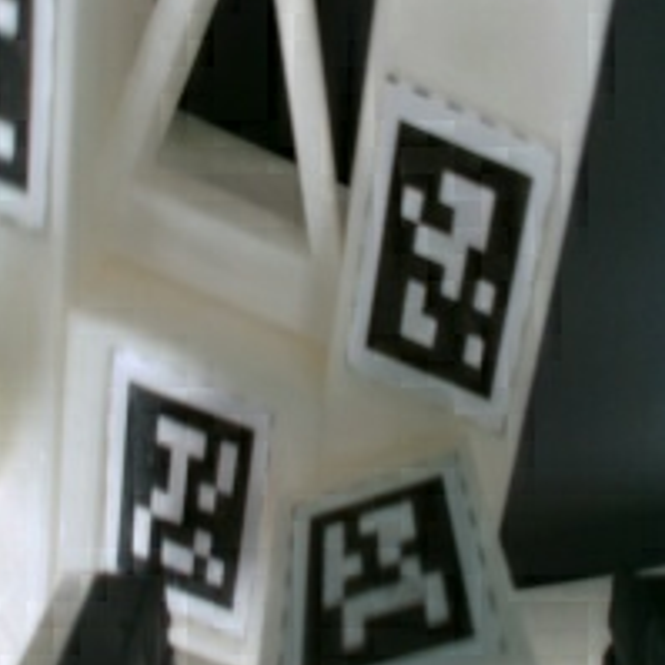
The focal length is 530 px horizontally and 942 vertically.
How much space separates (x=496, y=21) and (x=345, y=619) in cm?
4.9

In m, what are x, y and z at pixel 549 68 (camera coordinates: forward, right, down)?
(0.072, 0.030, -0.021)

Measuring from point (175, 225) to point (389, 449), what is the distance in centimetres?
4.1

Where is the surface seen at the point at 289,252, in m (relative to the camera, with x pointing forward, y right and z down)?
(0.088, -0.007, -0.008)

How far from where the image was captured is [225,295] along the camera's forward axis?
9.0 centimetres

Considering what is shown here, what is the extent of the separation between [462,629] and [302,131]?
4.9 cm

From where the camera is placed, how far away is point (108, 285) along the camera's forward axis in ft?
0.284

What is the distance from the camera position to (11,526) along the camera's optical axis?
0.091 m

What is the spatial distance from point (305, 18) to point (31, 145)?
4.1cm

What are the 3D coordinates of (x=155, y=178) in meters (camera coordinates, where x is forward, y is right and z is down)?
(0.089, -0.029, -0.014)

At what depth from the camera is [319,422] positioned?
0.085 m

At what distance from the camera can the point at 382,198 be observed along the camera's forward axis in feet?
0.253

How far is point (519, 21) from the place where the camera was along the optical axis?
0.234 ft

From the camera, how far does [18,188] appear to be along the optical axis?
3.14 inches

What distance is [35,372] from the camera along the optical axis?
0.280 ft

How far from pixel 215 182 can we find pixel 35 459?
0.039 meters

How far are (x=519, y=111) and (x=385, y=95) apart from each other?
0.74 inches

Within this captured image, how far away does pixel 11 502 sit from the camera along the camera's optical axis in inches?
3.55
